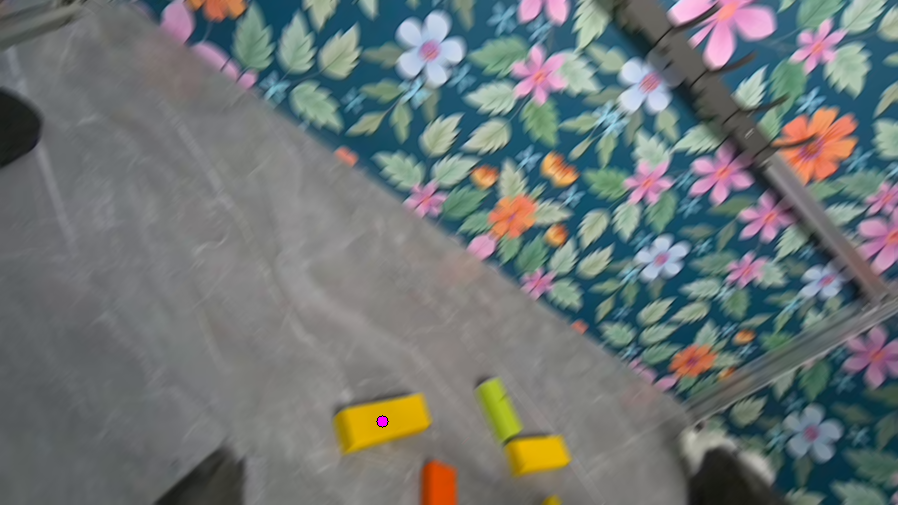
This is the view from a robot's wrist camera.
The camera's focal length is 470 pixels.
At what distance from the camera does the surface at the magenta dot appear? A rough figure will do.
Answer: 408 millimeters.
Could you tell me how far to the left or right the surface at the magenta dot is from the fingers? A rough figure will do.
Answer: 85 millimeters left.
